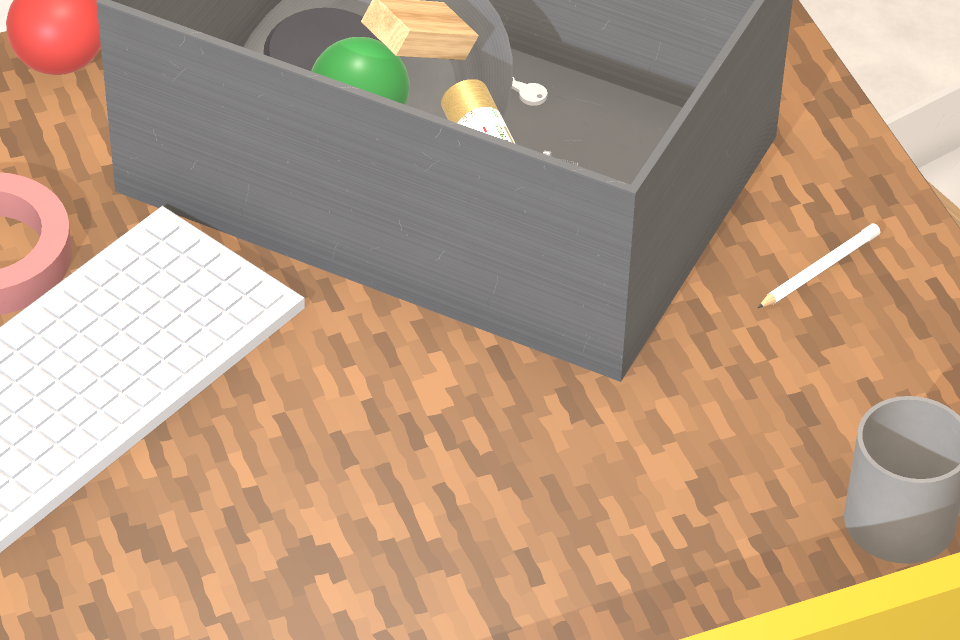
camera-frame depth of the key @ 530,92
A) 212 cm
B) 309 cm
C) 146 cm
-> A) 212 cm
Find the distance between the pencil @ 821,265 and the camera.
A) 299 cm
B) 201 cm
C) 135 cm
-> B) 201 cm
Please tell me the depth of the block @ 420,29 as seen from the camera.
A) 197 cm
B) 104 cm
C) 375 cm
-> A) 197 cm
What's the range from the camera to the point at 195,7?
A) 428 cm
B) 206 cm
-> B) 206 cm
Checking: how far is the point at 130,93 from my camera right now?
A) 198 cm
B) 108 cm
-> A) 198 cm
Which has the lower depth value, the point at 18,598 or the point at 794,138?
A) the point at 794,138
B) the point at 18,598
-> B) the point at 18,598
